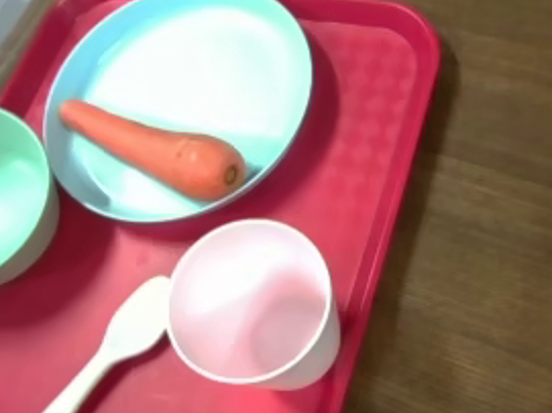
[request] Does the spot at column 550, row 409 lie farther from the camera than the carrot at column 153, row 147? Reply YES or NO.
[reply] NO
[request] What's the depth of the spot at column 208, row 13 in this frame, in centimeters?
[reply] 47.5 cm
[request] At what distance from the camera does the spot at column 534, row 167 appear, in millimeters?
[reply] 372 mm
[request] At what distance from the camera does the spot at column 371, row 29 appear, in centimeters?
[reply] 44.2 cm
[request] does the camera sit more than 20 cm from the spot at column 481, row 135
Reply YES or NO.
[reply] YES
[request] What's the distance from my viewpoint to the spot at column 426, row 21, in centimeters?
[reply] 43.7 cm
